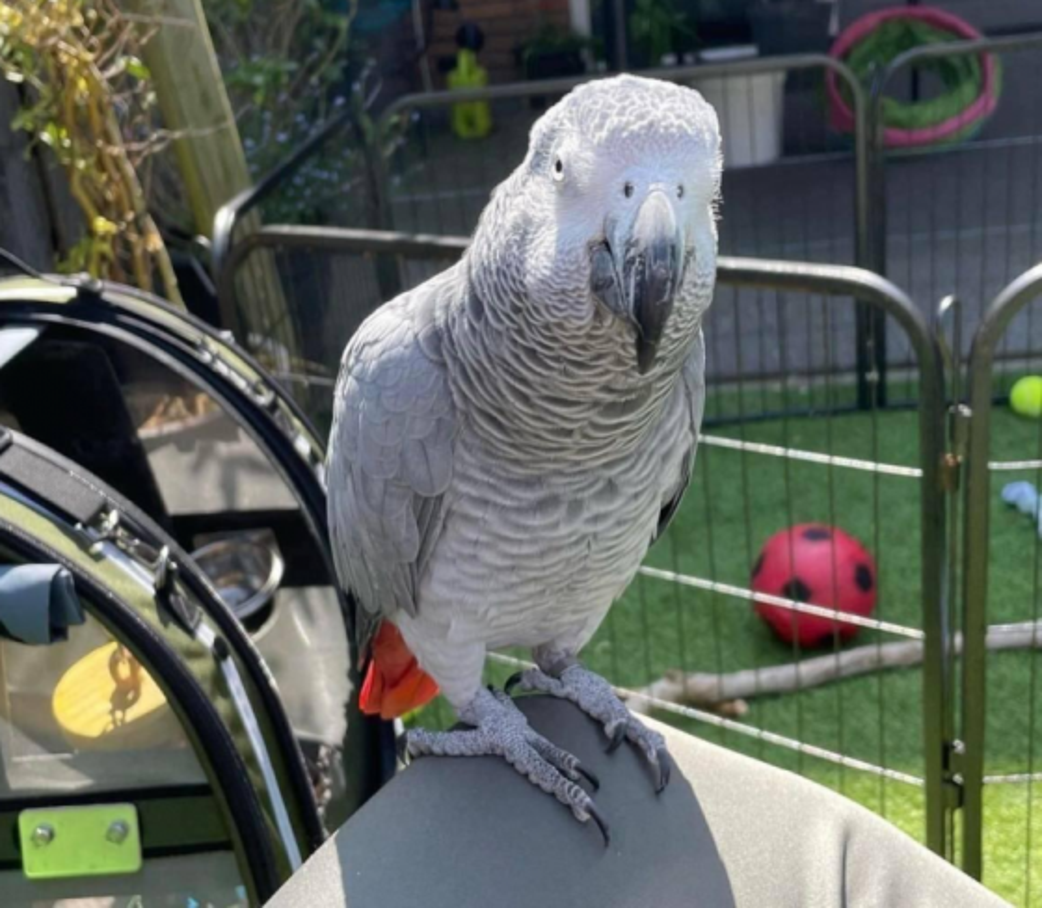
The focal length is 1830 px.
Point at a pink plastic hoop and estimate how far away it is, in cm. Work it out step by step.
Location: (912, 133)
Edges: (830, 54), (996, 97)
Size in pixels = sqrt((996 - 830)^2 + (97 - 54)^2) = 171 px
True size ≈ 39.8 cm
Depth = focal length * true size / size in pixels = 1830 * 39.8 / 171 = 425.9 cm
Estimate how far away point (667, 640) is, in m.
2.714
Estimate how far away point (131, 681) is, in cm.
184.0
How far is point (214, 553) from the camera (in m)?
2.246
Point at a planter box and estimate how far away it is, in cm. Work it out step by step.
Location: (747, 112)
Edges: (726, 49), (763, 162)
Size in pixels = sqrt((763 - 726)^2 + (162 - 49)^2) = 119 px
True size ≈ 28.2 cm
Depth = focal length * true size / size in pixels = 1830 * 28.2 / 119 = 433.7 cm
